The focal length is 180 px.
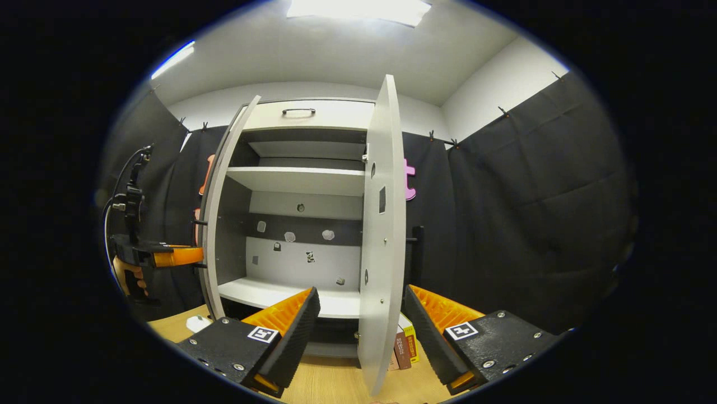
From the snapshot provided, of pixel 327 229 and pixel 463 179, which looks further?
pixel 463 179

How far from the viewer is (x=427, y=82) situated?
1667 millimetres

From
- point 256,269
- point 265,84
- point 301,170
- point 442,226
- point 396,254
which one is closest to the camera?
point 396,254

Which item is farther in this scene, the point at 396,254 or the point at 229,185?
the point at 229,185

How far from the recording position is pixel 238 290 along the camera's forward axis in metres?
0.464

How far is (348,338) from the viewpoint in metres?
0.524

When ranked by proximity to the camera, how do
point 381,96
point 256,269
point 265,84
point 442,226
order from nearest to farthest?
point 381,96 → point 256,269 → point 442,226 → point 265,84

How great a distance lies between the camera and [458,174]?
1.111m

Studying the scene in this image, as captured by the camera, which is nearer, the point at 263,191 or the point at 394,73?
the point at 263,191

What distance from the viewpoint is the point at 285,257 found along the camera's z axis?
2.343ft

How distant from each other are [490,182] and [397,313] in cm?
99.4

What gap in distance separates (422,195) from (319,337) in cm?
102.2

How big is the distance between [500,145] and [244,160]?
1306 millimetres

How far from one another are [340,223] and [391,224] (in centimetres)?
57.5

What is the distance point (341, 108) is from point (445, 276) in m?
1.143

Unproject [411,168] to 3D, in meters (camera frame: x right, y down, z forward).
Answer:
(0.336, -0.276, 1.097)

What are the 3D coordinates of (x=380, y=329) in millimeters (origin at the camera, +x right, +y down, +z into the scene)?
(30, 209, 210)

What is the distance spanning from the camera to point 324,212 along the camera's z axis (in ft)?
2.555

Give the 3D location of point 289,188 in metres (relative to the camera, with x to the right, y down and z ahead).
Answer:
(-0.282, -0.083, 0.680)

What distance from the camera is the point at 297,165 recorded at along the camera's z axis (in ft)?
2.522

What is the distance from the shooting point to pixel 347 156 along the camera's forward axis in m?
0.752

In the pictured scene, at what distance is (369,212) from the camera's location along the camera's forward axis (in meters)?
0.387

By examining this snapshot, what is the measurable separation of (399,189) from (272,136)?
22.03 inches
